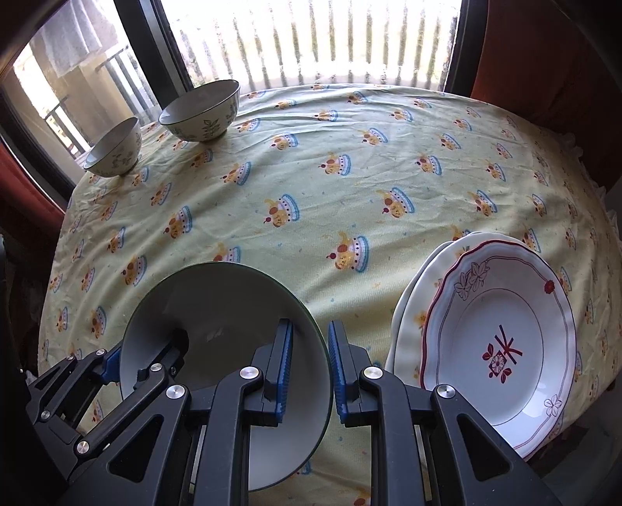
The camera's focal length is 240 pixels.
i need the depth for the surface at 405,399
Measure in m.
about 0.062 m
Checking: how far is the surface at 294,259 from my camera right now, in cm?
about 20.8 cm
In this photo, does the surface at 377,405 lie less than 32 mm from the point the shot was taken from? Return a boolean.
false
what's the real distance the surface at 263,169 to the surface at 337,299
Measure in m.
about 0.173 m
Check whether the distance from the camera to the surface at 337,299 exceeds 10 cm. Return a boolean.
true
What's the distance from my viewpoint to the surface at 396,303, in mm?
about 181 mm
